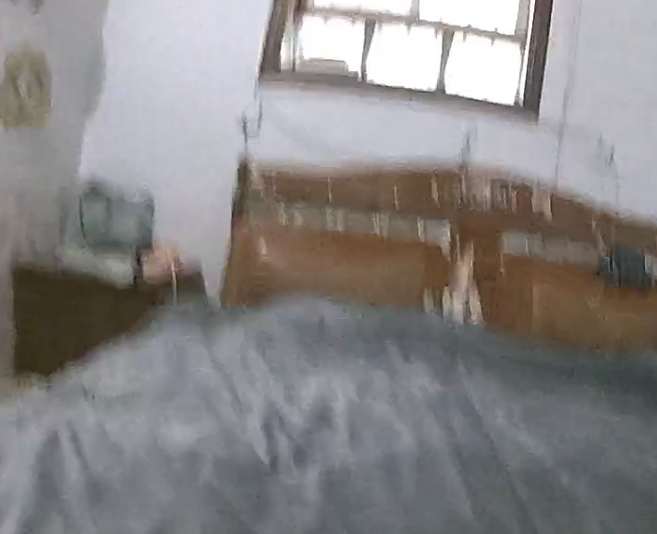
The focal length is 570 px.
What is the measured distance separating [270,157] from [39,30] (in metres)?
1.04

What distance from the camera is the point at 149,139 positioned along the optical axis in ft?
7.11

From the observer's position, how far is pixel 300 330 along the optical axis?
1547mm

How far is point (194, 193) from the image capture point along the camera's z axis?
7.093 feet

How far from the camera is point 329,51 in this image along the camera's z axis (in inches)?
85.37

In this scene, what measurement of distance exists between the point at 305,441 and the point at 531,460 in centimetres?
40.2

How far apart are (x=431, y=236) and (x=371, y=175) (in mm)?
315

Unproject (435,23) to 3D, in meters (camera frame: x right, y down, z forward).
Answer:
(0.394, -0.996, 2.114)

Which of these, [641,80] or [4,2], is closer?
[4,2]

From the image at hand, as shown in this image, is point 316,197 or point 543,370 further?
point 316,197

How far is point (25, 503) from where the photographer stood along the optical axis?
0.56 metres

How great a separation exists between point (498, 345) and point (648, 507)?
2.927 ft

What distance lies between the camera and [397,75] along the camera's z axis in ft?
7.06

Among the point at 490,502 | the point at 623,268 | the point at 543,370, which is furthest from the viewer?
the point at 623,268

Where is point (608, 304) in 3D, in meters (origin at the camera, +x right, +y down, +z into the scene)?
(0.986, 0.100, 1.843)

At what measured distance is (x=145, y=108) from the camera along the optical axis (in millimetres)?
2163

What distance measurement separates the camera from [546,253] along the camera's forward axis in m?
1.98

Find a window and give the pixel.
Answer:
[412, 12]
